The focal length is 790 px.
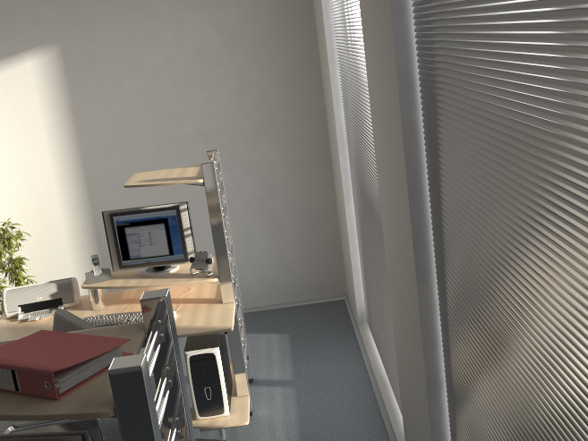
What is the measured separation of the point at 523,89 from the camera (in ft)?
5.15

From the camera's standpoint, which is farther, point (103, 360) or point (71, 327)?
point (71, 327)

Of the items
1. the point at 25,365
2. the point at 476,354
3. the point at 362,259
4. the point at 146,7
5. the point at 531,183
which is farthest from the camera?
the point at 146,7

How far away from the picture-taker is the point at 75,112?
6193 millimetres

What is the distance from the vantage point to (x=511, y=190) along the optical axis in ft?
5.74

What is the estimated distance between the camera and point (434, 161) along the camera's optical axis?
2562mm

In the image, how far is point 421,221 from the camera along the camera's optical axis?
2.78 m

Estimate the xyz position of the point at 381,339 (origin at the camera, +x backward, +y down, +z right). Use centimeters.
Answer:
(-491, 74, 54)

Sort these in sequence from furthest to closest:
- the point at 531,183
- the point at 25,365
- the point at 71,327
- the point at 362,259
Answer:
1. the point at 362,259
2. the point at 71,327
3. the point at 25,365
4. the point at 531,183

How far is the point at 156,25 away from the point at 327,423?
3283mm

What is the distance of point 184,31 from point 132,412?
475cm

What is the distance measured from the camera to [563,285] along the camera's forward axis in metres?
1.49

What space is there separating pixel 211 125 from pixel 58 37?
4.32ft

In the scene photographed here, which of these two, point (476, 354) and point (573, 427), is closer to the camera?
point (573, 427)

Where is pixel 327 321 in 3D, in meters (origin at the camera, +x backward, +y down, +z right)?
(-6.16, 0.79, 0.26)

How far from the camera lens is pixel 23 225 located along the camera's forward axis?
6.38m

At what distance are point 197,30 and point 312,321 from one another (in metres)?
2.41

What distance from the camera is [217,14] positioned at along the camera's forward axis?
19.9ft

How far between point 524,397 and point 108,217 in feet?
11.1

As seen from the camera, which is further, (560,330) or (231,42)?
(231,42)

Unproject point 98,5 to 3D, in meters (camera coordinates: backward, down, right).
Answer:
(-6.02, -1.62, -1.47)

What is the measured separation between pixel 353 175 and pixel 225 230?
959 mm

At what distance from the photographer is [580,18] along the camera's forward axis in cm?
124
